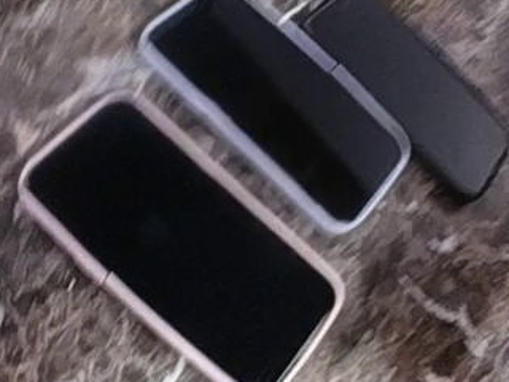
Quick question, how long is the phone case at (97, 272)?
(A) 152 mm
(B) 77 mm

A

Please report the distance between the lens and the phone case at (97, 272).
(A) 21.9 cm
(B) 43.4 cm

A

